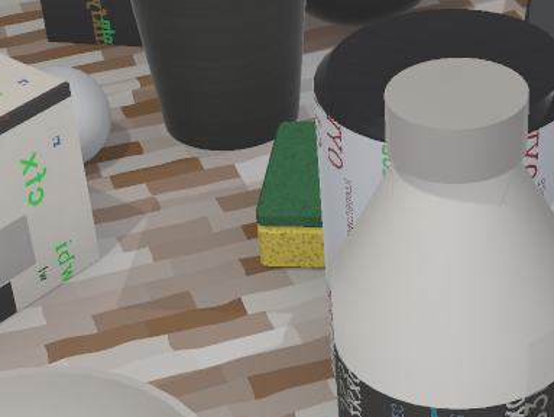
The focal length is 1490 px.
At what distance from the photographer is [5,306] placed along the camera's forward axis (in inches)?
20.18

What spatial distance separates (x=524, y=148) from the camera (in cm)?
31.4

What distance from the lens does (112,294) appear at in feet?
1.718

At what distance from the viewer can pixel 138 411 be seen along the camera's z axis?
43.5 cm

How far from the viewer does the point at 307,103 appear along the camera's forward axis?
2.049 feet

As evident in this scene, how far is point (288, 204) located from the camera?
1.701 feet

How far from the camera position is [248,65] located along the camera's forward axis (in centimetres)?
57.4

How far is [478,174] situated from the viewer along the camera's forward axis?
1.008ft
